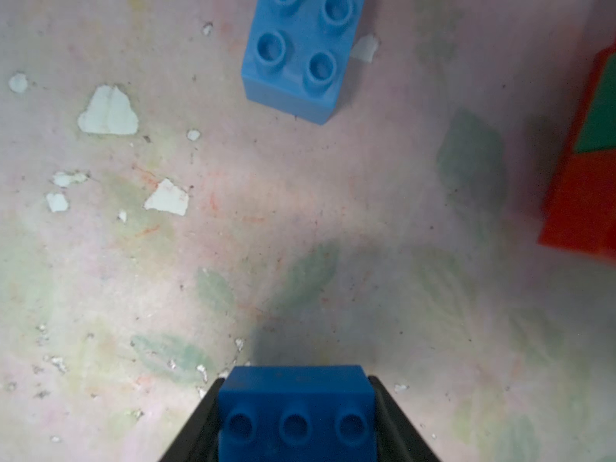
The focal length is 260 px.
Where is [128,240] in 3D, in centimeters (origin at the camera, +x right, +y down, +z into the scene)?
(-7.1, 0.4, 9.8)

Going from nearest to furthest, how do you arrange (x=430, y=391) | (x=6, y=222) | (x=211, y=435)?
(x=211, y=435) → (x=6, y=222) → (x=430, y=391)

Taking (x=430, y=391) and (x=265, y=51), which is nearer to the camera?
(x=265, y=51)

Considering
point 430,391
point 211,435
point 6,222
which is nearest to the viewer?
point 211,435

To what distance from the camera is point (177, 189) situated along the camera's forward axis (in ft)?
0.324

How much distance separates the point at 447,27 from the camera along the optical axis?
107mm

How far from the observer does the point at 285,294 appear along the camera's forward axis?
0.109 m

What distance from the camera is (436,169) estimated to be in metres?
0.113

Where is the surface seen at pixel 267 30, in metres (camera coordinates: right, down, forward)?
(-0.012, -0.053, 0.076)

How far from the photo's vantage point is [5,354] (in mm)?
95

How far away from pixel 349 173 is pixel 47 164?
0.379ft

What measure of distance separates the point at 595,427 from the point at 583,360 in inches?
1.46

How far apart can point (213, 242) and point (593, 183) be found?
0.132 meters

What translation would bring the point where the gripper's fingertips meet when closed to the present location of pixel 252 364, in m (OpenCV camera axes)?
(-0.018, 0.001, 0.017)

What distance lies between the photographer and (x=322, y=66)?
82 millimetres

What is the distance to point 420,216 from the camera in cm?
11.4

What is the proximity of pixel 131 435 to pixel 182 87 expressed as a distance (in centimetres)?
13.8

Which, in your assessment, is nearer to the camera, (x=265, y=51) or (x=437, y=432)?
(x=265, y=51)

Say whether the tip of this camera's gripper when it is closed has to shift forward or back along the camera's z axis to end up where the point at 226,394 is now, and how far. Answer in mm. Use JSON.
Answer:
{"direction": "back", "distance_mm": 18}

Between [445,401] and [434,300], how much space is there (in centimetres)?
4.8

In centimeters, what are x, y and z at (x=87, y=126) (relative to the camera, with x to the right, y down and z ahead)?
(-8.2, -3.6, 9.2)

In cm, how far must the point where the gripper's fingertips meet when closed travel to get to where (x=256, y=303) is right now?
3.3

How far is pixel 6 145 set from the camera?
8.9 cm

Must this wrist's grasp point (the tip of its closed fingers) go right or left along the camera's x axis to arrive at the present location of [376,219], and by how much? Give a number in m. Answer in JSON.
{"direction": "right", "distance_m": 0.035}

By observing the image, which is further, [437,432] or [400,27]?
[437,432]

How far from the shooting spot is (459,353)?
124 millimetres

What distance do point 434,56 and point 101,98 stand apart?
0.128 metres
